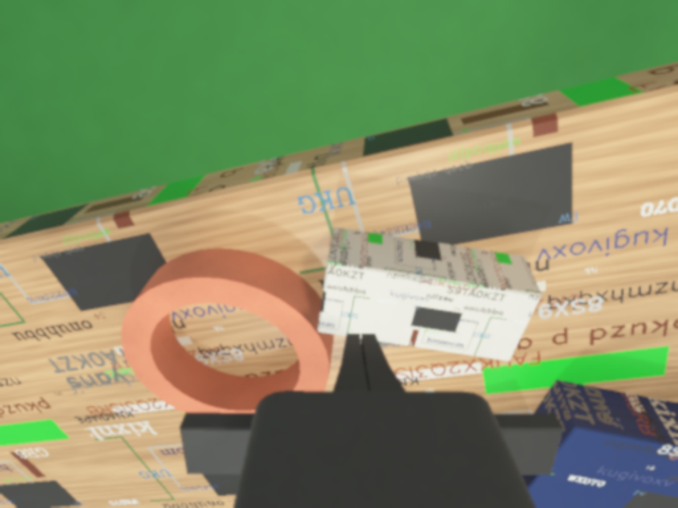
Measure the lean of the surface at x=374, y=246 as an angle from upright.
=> 0 degrees.
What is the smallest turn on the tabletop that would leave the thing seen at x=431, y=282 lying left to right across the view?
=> 7 degrees.
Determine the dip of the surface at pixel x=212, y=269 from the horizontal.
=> 90 degrees.
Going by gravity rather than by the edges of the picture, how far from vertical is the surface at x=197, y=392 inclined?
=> 1 degree.
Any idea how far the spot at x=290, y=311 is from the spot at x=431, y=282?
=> 6 centimetres.
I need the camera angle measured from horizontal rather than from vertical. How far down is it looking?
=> 56 degrees.
